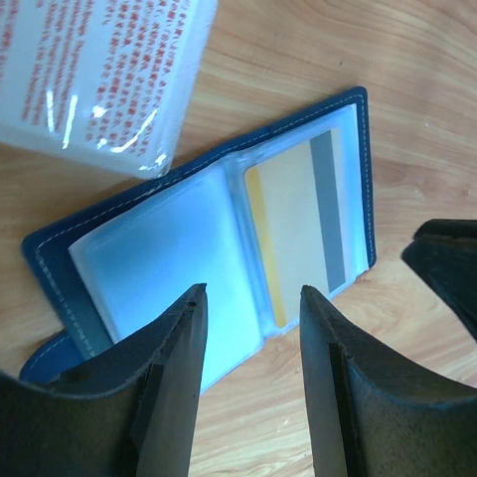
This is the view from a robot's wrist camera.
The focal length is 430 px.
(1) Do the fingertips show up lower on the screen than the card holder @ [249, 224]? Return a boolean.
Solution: True
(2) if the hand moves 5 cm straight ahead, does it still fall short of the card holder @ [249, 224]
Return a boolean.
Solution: False
